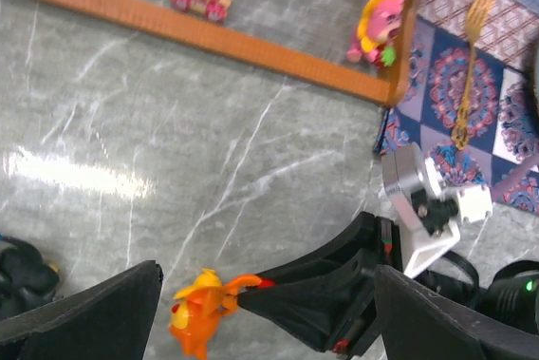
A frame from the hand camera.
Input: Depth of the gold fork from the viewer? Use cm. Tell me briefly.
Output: About 43.0 cm from the camera.
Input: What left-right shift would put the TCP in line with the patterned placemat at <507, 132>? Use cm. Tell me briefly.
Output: 28.6 cm to the right to line up with the patterned placemat at <507, 132>.
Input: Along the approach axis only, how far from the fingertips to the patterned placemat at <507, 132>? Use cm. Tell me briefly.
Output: Approximately 30.9 cm.
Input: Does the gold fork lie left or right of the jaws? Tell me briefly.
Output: Right, judging by the image.
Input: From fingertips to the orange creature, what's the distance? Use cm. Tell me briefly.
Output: The gap is 14.4 cm.
